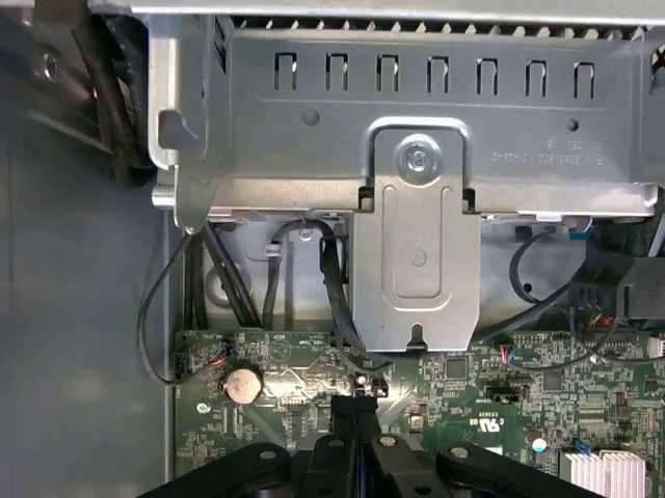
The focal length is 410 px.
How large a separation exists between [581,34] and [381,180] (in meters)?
0.096

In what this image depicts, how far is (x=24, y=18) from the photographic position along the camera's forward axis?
109mm

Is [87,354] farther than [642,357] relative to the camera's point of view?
No

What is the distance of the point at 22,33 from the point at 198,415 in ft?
0.644

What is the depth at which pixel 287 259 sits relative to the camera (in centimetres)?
24.9

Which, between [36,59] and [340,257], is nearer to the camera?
[36,59]

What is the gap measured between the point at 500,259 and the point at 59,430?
23.4 cm

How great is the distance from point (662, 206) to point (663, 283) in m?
0.032

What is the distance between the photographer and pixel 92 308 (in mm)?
154

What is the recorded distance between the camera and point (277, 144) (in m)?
0.152

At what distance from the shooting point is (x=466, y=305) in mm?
156

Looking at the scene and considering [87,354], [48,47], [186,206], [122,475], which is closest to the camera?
[186,206]

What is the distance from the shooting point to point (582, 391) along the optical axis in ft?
0.794

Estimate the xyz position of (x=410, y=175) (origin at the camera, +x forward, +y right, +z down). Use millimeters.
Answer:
(154, 30, -29)

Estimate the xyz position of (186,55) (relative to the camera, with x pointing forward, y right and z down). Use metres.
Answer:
(0.099, -0.035, -0.048)

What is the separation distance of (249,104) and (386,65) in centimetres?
5.2

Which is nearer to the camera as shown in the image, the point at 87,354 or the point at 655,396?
the point at 87,354

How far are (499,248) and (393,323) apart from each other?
13.1cm

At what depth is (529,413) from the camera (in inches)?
9.49

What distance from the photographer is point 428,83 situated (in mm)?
154

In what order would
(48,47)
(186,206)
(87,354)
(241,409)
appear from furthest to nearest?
1. (241,409)
2. (87,354)
3. (48,47)
4. (186,206)

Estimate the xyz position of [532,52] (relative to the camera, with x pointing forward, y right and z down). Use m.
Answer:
(0.155, 0.077, -0.076)

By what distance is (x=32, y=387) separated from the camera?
12.1 cm
